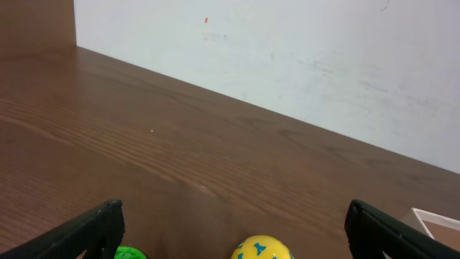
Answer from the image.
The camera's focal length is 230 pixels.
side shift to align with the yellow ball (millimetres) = 26 right
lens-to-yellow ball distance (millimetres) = 204
